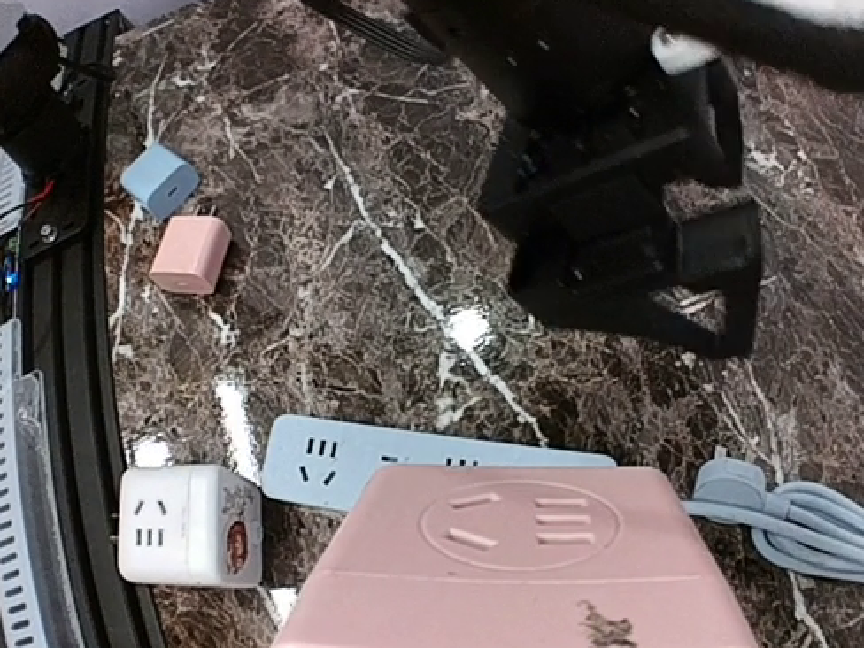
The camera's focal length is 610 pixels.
Query: With focus locked on the pink socket cube at pixel column 521, row 620, does the plug sit behind the focus or in front of the focus?
Result: Behind the focus.
Query: Raising the minimum range of a depth filter until one of the pink socket cube at pixel column 521, row 620 or the plug is dropped, which goes first?
Result: The pink socket cube.
Query: Would a person facing the camera need to reach to their left to get the plug?
Result: Yes.
Query: From the camera's view, the space between the strip and the plug lies on which side of the strip, left or right?
Result: Right.
Query: Passing an item from the spot of the strip to the spot of the pink socket cube at pixel column 521, row 620, which image direction does it move: left or right?
Result: Right.
